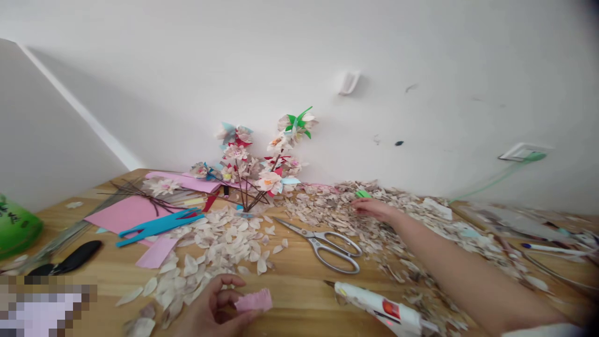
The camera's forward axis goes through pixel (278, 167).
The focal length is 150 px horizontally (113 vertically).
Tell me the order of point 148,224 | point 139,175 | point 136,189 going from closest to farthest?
1. point 148,224
2. point 136,189
3. point 139,175

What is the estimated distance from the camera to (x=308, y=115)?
1.161ft

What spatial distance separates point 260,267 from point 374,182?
52.1 cm

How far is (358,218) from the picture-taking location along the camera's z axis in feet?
1.44

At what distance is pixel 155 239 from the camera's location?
0.31m

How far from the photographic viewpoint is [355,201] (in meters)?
0.44

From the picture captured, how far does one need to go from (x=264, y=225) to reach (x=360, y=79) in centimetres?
53.0

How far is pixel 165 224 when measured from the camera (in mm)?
328

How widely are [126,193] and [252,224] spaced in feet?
1.30

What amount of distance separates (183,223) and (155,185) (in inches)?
6.43

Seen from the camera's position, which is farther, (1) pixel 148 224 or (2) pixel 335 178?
(2) pixel 335 178

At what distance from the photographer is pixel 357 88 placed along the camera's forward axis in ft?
1.22

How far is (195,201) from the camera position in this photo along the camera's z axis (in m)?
0.43

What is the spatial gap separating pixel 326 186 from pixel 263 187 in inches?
12.09

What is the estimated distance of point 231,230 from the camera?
1.161ft

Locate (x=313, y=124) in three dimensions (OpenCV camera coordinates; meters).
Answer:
(0.085, -0.140, 0.361)

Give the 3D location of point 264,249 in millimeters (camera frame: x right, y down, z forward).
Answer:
(-29, 231, 318)

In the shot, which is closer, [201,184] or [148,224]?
[148,224]

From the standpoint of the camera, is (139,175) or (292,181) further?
(139,175)

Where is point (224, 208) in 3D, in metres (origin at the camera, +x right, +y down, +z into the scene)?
(-0.151, 0.148, 0.418)

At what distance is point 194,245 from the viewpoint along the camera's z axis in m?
0.31

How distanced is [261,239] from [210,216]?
0.15m

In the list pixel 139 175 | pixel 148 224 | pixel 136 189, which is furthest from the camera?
pixel 139 175
